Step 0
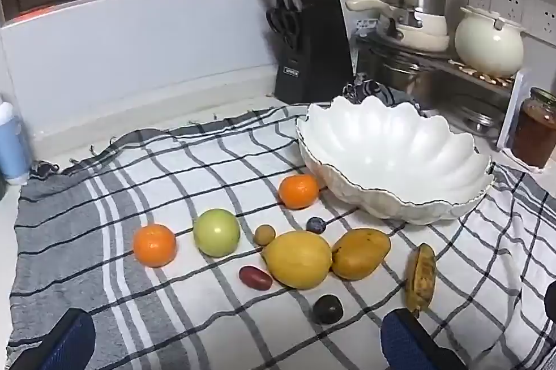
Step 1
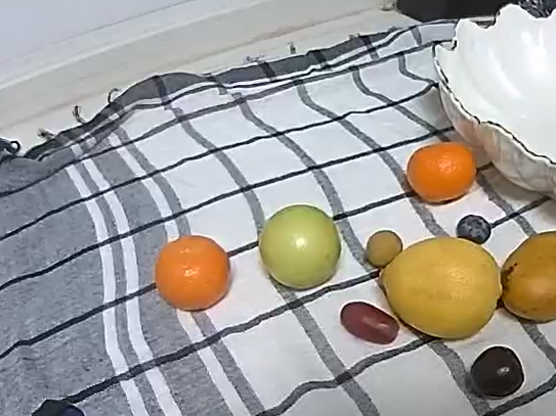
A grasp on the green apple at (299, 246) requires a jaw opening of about 4.8 cm.
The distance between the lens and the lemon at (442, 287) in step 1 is 32.0 cm.
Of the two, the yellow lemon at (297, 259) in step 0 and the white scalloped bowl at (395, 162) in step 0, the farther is the white scalloped bowl.
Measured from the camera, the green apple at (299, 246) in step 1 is 35.8 cm away.
